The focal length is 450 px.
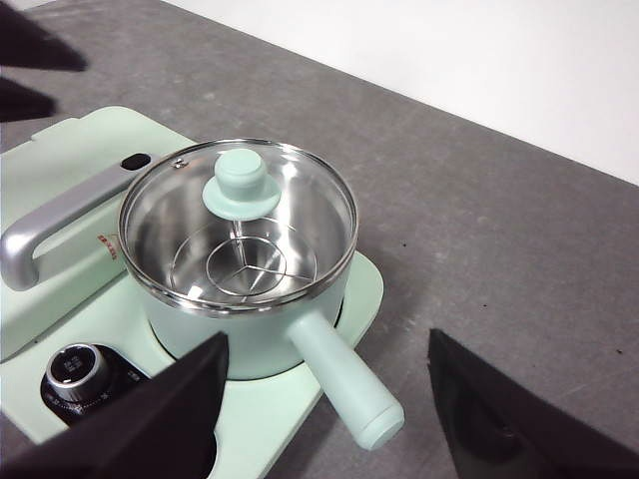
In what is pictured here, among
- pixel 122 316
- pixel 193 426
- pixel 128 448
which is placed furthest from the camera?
pixel 122 316

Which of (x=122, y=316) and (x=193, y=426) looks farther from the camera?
(x=122, y=316)

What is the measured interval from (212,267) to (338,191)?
109 millimetres

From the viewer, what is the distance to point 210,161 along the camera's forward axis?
34.6 cm

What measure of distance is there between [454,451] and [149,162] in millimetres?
323

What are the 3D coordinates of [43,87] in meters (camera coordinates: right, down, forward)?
(-0.402, -0.213, 0.639)

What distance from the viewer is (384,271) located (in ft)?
1.518

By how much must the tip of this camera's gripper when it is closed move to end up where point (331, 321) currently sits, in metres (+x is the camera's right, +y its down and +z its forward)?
(0.002, 0.028, 0.186)

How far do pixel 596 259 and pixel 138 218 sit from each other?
469 mm

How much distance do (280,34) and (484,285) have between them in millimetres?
564

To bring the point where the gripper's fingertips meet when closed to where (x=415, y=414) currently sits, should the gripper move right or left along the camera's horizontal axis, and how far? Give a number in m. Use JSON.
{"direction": "right", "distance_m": 0.070}

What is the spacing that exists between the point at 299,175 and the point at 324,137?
28.7cm

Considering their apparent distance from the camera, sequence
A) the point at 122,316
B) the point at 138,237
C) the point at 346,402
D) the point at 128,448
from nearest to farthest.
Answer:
the point at 128,448 < the point at 346,402 < the point at 138,237 < the point at 122,316

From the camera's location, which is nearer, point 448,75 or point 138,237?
point 138,237

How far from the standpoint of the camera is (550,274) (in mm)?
479

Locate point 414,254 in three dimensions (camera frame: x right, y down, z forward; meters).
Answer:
(0.094, 0.018, 0.483)

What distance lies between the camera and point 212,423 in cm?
10.9

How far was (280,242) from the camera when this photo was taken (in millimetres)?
356

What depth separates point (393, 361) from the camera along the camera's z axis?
15.52 inches

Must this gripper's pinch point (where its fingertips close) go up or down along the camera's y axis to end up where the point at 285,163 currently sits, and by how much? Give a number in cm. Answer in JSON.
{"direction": "up", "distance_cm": 8.7}

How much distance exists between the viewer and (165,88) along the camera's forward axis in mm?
665

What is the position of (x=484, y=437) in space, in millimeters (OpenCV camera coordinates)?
(30, 39, 87)

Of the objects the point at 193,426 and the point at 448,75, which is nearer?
the point at 193,426

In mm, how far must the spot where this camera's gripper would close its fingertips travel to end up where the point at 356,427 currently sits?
141

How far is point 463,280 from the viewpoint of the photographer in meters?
0.464

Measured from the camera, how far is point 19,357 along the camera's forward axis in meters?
0.310

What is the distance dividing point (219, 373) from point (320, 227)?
9.19 inches
